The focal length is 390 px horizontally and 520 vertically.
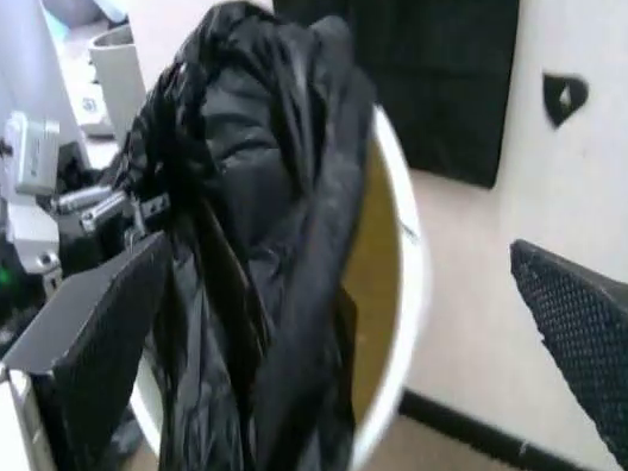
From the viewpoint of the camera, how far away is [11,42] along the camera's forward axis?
107.1 cm

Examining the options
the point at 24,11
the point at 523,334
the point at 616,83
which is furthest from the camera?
the point at 24,11

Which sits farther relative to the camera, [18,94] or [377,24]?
[18,94]

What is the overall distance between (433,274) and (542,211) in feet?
0.566

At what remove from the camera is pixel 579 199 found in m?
0.491

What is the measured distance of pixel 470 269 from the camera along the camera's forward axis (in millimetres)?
599

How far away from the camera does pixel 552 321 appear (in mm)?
107

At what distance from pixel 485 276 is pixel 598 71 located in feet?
0.801

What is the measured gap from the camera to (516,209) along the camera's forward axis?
532 mm

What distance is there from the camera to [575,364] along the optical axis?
10.0 centimetres

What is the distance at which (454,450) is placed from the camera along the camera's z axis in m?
0.726

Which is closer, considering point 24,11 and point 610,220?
point 610,220

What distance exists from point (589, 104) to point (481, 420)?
1.442 feet

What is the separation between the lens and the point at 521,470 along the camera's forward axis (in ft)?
2.253

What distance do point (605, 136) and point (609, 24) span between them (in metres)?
0.092

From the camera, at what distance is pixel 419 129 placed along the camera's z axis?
52.3 centimetres

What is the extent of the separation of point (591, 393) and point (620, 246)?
50.2 centimetres

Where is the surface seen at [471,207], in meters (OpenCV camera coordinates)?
(0.223, -0.030, 0.561)

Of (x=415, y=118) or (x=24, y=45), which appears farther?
(x=24, y=45)

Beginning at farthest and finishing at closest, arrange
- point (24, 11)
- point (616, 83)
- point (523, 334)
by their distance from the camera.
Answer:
1. point (24, 11)
2. point (523, 334)
3. point (616, 83)

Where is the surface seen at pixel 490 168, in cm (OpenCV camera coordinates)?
(22.0, -6.3, 49.5)

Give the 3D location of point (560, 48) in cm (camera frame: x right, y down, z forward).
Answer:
(27.4, -15.7, 44.2)

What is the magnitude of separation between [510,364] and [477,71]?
1.190ft
